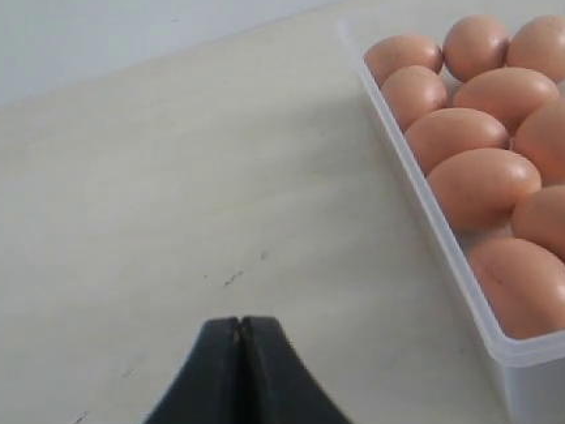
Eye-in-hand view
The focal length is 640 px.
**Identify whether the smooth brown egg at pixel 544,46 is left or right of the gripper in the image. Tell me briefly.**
The answer is right.

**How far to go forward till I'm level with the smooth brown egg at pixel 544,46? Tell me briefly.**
Around 30.5 cm forward.

